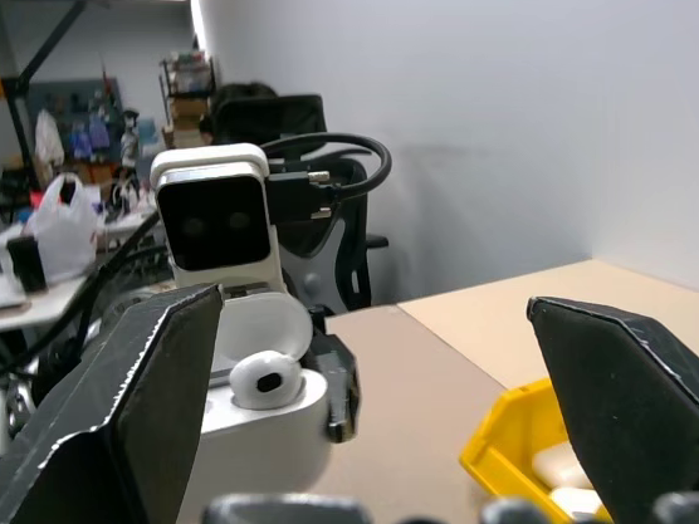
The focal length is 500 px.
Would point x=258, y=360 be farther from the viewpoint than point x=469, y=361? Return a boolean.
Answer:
false
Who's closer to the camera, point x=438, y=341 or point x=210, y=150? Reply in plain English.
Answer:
The nearer one is point x=210, y=150.
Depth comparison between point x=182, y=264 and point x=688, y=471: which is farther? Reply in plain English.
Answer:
Point x=182, y=264, I'd say.
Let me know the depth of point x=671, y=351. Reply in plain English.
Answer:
Close to 6.8 centimetres.
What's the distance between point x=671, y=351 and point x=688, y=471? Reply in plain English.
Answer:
They're about 1.6 centimetres apart.
